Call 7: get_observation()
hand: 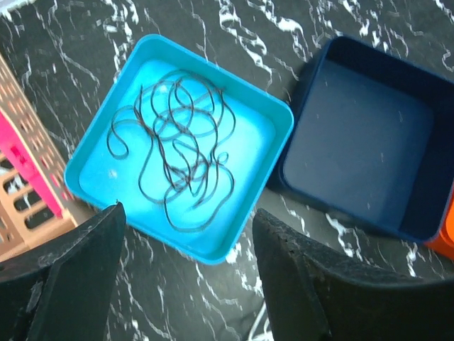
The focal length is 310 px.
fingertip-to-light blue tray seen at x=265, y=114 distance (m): 0.254
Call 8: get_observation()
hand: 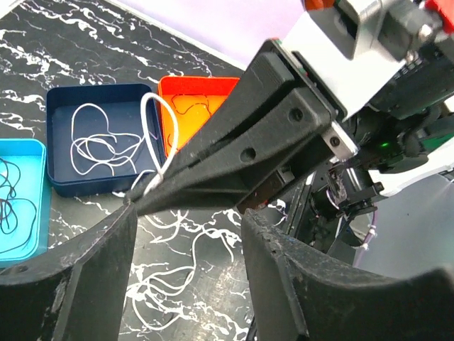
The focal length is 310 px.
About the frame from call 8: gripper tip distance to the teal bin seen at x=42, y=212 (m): 0.372
